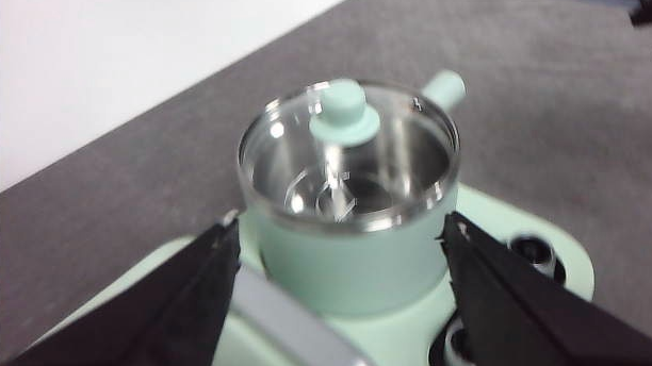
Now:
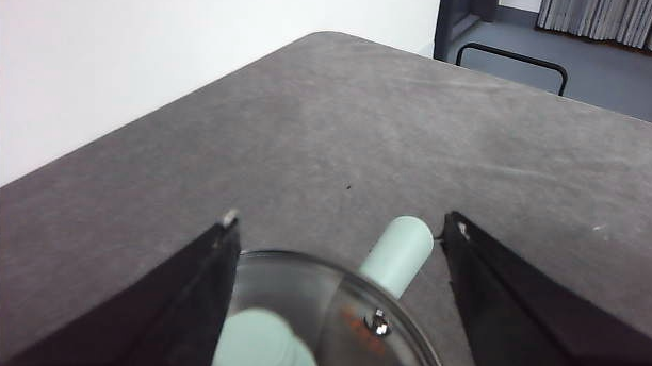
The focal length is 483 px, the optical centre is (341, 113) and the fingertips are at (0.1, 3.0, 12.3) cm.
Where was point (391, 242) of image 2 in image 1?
[437, 80]
